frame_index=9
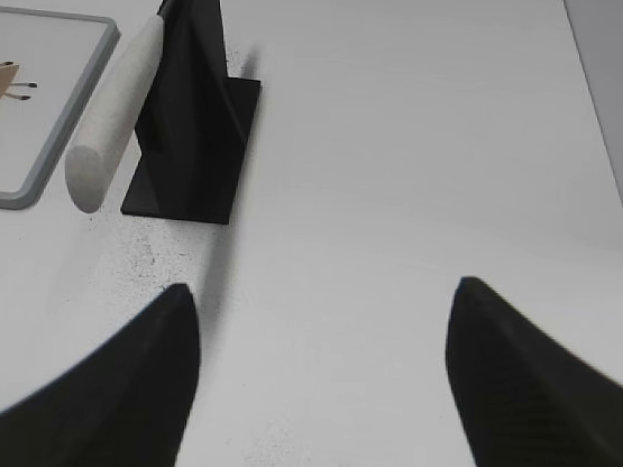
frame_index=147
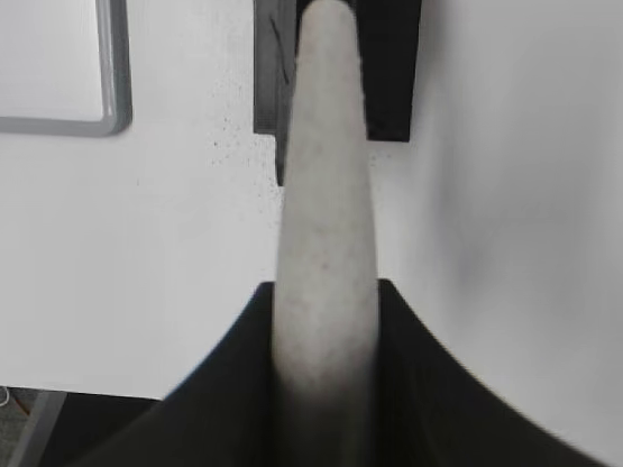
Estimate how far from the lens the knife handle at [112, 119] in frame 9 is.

10.3 in

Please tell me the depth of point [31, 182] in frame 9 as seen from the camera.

16.1 in

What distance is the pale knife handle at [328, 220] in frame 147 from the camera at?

3.8 in

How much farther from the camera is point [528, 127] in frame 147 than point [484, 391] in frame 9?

6.3 in

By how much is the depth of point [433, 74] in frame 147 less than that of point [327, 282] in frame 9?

4.9 in

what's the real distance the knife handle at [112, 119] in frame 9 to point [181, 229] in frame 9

5.8 in

